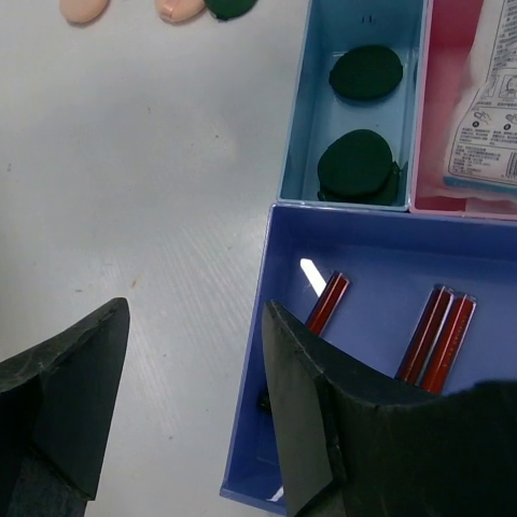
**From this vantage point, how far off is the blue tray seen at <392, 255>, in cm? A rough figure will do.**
29 cm

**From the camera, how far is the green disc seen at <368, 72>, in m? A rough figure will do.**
0.32 m

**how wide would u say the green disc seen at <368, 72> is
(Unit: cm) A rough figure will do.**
5 cm

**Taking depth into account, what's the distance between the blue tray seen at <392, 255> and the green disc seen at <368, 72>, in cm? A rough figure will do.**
14 cm

